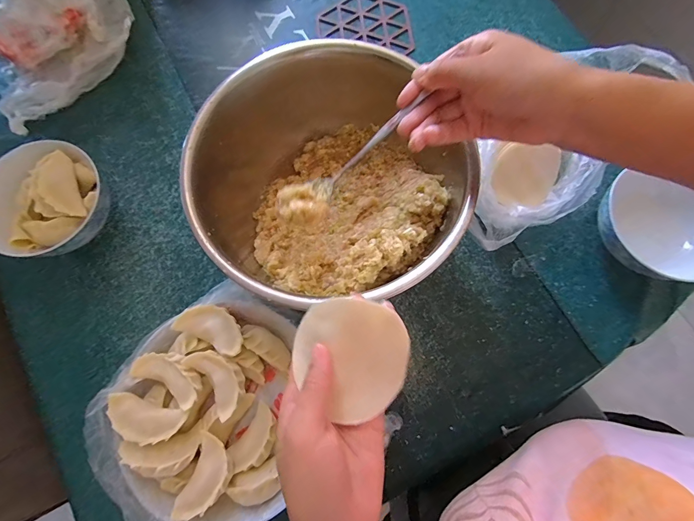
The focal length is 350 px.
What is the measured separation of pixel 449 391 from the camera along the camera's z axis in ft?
1.178

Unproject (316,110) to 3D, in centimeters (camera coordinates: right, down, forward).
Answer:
(-3.6, -17.4, 40.3)

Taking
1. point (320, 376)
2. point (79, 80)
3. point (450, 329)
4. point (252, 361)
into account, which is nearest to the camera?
point (320, 376)

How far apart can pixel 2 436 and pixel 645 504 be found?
1.818 feet

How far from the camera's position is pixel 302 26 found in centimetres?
47.2

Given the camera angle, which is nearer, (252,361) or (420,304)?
(252,361)

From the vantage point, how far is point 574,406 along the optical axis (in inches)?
19.75

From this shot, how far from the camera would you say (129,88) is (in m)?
0.454

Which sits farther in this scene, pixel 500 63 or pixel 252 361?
pixel 252 361

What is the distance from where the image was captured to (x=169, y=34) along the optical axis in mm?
474

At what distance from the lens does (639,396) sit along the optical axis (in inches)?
37.82

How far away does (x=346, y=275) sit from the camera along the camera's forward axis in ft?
1.010

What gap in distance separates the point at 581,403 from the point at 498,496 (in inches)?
13.70

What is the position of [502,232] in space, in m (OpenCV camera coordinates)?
(0.153, -0.028, 0.343)

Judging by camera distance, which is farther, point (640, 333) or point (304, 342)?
point (640, 333)

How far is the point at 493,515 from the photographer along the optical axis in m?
0.239

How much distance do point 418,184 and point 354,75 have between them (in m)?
0.137

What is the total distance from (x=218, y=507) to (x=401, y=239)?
0.932 feet

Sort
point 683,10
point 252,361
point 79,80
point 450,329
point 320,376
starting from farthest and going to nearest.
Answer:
point 683,10
point 79,80
point 450,329
point 252,361
point 320,376

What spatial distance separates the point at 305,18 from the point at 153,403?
19.90 inches

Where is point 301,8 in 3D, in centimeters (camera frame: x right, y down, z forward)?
(-6.2, -34.9, 47.9)

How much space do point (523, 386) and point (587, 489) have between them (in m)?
0.131

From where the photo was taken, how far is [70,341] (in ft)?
1.245
